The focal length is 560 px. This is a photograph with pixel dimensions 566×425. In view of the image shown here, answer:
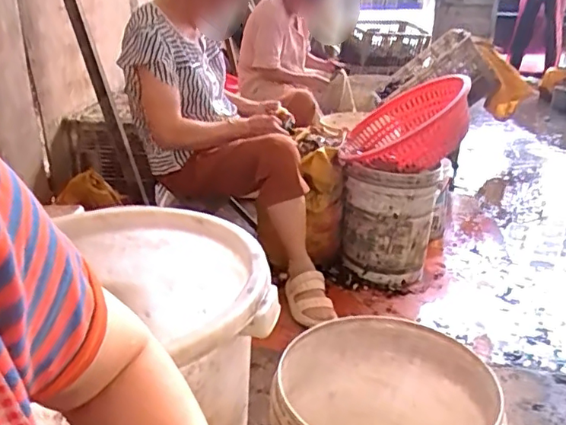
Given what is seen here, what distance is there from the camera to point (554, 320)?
1545 millimetres

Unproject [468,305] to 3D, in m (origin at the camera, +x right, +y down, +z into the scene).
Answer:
(0.552, 0.275, 1.681)

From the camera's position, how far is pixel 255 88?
2765 mm

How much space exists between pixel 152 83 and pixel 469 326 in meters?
1.092

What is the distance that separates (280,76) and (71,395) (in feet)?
8.238

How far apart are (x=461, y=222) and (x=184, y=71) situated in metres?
1.258

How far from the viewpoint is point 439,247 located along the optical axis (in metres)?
2.056

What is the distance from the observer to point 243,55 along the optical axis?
276.2 cm

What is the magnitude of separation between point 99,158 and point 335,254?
894mm

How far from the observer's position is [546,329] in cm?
152.2

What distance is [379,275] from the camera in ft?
5.777

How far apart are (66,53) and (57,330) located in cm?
189.6

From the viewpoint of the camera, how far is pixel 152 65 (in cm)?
152.9

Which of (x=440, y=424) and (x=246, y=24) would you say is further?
(x=246, y=24)

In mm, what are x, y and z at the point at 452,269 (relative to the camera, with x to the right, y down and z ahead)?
(561, 188, 1868)

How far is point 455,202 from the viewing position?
8.004 ft

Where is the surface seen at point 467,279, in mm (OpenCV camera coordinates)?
(586, 212, 1793)

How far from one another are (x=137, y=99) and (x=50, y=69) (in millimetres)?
410

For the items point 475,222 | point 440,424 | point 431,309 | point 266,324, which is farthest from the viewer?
point 475,222

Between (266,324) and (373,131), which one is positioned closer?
(266,324)

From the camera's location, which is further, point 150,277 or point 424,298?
point 424,298

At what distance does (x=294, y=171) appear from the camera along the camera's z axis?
143.4cm

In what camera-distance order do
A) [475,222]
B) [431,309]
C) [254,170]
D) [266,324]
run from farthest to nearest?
[475,222] > [431,309] > [254,170] > [266,324]
